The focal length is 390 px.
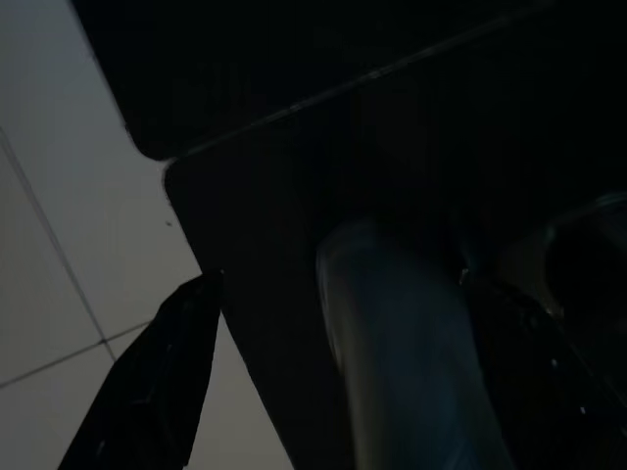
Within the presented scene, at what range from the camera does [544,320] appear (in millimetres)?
78

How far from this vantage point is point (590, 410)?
60 mm

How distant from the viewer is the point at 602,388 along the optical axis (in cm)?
6.3

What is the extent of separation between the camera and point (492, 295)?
8.8 centimetres
